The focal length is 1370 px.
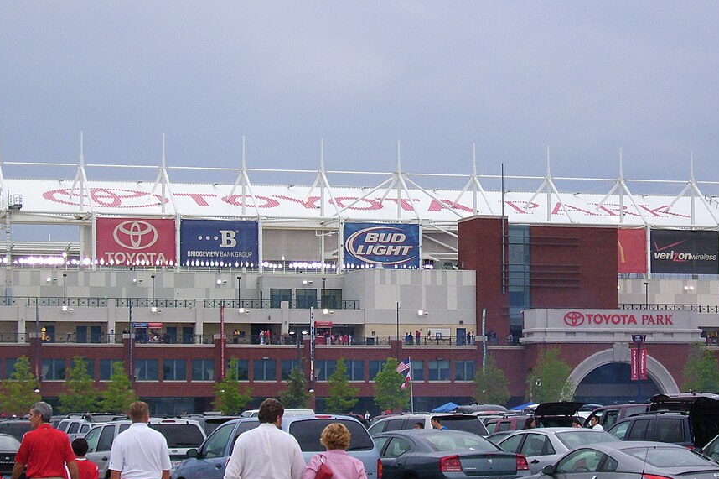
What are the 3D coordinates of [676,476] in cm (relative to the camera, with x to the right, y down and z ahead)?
(421, 314, 1804)

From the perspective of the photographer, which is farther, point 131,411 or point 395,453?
point 395,453

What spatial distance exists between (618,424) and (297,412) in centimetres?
850

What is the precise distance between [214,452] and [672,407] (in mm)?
11685

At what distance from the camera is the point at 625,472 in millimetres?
18172

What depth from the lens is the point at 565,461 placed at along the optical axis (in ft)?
63.4

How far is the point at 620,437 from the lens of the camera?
27.5m

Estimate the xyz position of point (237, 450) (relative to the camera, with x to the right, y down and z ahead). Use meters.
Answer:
(-1.15, 1.98, 12.81)

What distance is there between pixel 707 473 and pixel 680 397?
13.9 metres

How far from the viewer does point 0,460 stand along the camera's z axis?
3318 centimetres

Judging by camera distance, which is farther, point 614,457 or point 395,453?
point 395,453

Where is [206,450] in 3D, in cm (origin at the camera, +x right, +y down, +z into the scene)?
(-291, 402, 2599)

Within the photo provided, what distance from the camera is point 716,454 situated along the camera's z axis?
20.8 m

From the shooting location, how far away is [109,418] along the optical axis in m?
41.3

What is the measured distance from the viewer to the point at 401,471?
2549 cm

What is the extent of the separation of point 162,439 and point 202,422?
73.3 ft

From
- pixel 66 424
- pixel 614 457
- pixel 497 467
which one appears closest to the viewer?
pixel 614 457

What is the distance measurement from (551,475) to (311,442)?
622 centimetres

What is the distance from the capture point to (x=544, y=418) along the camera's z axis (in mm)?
35710

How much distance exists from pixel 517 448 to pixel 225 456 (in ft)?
19.4

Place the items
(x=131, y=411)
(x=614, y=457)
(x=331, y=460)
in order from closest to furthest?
(x=331, y=460)
(x=131, y=411)
(x=614, y=457)

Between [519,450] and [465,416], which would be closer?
[519,450]

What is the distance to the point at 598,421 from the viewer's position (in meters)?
38.6
